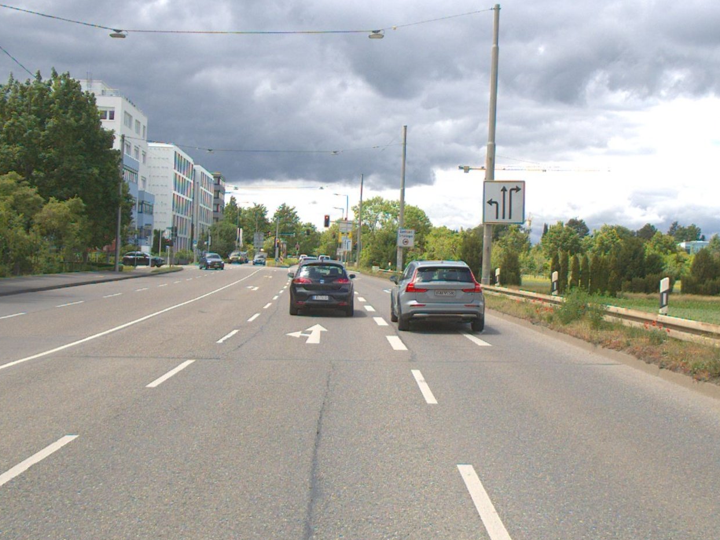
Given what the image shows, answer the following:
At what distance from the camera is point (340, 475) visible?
266 inches

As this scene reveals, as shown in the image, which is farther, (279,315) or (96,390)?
(279,315)

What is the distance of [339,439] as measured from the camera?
8082 mm

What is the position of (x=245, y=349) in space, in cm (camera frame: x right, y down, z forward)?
(-190, 125, 1549)

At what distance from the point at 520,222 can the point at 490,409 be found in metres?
24.6

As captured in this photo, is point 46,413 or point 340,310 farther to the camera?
point 340,310

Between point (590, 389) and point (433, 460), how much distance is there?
4500mm

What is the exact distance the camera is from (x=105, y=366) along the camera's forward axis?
1278 centimetres

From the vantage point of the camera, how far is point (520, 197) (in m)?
33.7

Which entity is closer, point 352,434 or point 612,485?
point 612,485

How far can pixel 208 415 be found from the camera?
9.09 meters

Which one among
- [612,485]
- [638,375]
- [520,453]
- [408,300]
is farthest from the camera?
[408,300]

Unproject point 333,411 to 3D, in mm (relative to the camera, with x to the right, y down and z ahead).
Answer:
(-273, 1365, 9490)

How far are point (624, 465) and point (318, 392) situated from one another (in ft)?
14.4

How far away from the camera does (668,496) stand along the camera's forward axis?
243 inches

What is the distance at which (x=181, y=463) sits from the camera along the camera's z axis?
691 cm

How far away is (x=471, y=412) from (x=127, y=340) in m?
9.16

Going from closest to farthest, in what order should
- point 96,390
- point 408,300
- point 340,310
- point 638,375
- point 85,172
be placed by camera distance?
point 96,390, point 638,375, point 408,300, point 340,310, point 85,172

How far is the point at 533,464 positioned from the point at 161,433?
10.6 feet

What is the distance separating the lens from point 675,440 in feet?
26.7

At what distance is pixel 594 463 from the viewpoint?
7.20m

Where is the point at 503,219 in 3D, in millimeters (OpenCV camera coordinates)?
(5180, -1752, 33822)

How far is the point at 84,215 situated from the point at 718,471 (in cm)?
6509
